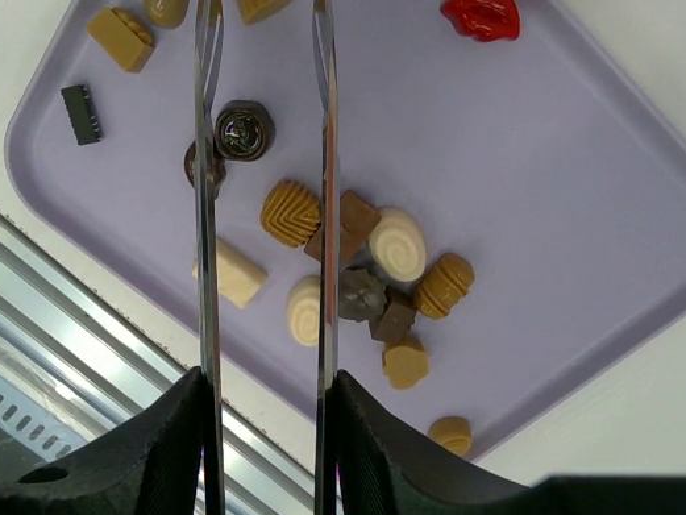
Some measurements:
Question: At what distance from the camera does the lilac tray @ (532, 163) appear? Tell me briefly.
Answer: The camera is separated from the lilac tray @ (532, 163) by 23.6 cm.

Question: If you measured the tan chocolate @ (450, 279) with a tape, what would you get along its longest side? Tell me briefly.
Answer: End to end, the tan chocolate @ (450, 279) spans about 3.3 cm.

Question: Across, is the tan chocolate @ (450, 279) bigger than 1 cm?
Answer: Yes.

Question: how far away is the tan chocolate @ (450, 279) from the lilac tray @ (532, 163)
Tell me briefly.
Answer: From the lilac tray @ (532, 163) to the tan chocolate @ (450, 279) it is 6.4 cm.

